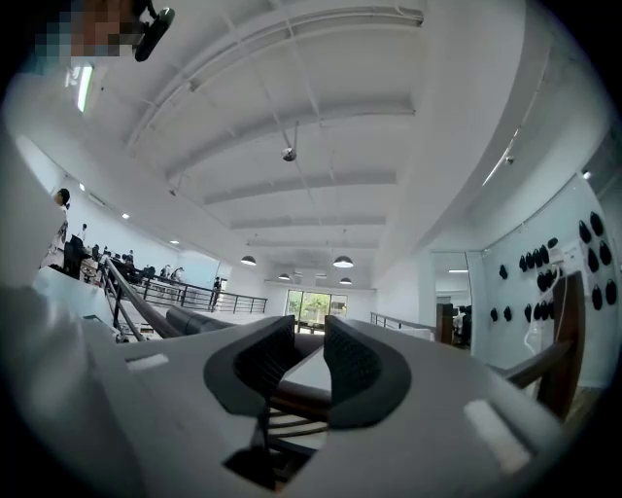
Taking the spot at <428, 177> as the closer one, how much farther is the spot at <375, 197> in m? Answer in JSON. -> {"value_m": 1.94}
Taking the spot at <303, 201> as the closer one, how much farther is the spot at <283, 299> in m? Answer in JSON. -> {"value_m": 2.68}
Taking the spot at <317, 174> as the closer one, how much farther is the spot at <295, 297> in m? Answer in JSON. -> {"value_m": 3.61}
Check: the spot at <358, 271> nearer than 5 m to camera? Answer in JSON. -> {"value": false}
